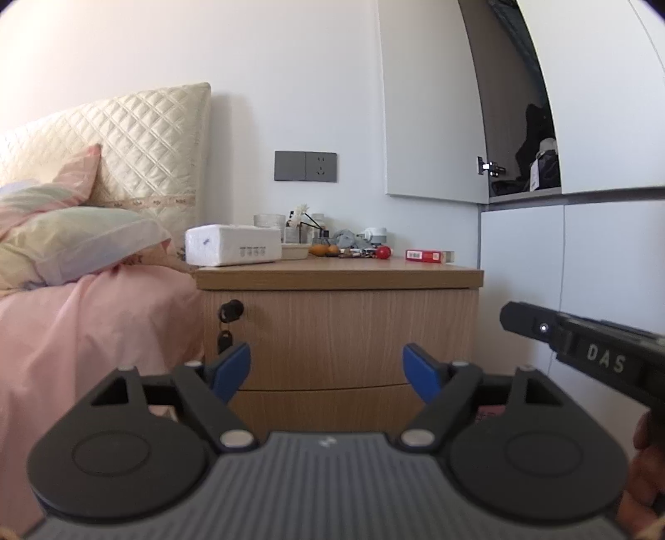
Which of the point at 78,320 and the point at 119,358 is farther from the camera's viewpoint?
the point at 119,358

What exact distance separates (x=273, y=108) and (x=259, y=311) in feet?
2.16

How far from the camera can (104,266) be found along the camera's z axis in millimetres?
373

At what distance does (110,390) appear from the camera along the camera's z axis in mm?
73

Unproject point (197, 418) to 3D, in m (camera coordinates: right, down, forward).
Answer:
(-0.033, 0.035, 0.065)

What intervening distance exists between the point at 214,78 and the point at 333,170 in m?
0.47

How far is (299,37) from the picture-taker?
2.465ft

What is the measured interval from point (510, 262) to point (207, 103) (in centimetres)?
94.6

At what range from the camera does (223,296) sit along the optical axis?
1.255ft

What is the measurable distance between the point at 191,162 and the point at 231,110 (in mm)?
227

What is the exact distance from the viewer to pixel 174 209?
64.2 cm

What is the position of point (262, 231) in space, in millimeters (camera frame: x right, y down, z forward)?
(-106, -70, 476)

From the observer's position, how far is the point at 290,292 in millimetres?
392

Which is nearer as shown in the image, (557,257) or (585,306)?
(585,306)

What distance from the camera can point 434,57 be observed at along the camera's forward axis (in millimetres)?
793

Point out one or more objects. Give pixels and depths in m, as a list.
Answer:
- red packet (427, 256): 0.564 m
- drawer (336, 332): 0.406 m
- tissue box (233, 245): 0.424 m
- red ball (384, 251): 0.639 m
- wooden nightstand (338, 276): 0.390 m

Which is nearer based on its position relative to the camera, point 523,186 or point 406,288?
point 406,288

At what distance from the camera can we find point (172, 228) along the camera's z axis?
2.116 ft
